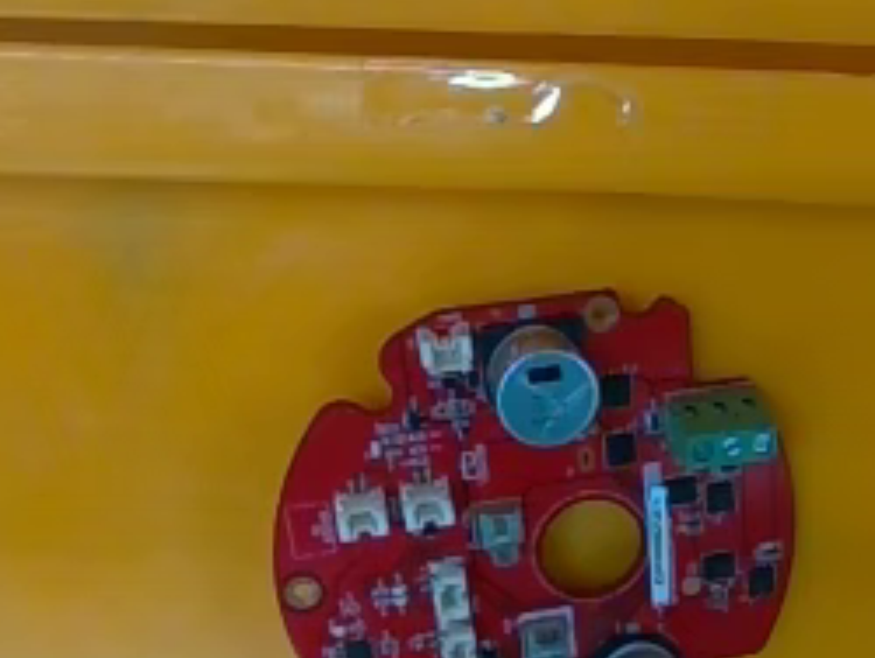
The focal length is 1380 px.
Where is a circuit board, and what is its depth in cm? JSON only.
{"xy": [414, 561], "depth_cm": 23.7}
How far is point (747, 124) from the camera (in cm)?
16.0
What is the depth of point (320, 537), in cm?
23.4
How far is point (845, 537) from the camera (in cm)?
25.2
